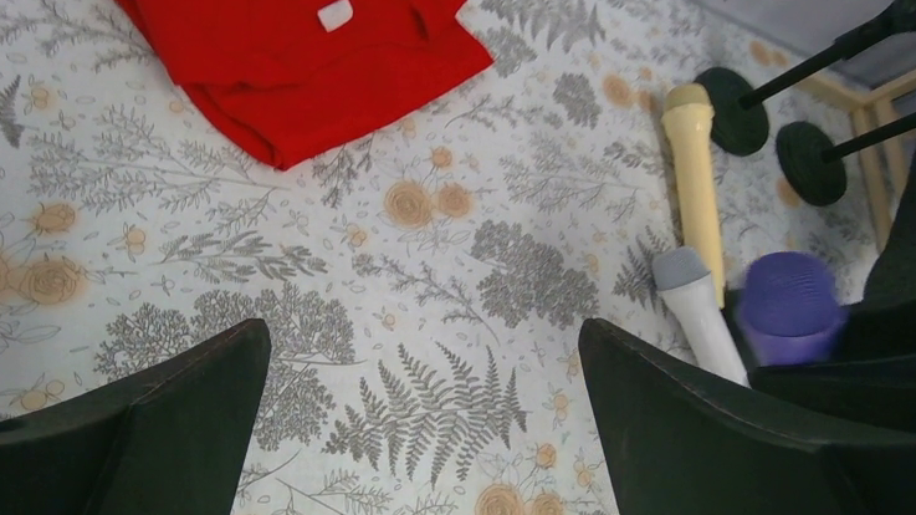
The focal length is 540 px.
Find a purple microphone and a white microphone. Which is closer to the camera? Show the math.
Purple microphone: pixel (793, 315), depth: about 27.5 cm
White microphone: pixel (682, 278), depth: about 46.8 cm
Comparison: 27.5 < 46.8
Answer: purple microphone
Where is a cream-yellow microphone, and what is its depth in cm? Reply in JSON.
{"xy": [686, 112], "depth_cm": 53.9}
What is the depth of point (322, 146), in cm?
39.0
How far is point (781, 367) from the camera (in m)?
0.292
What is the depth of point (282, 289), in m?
0.364
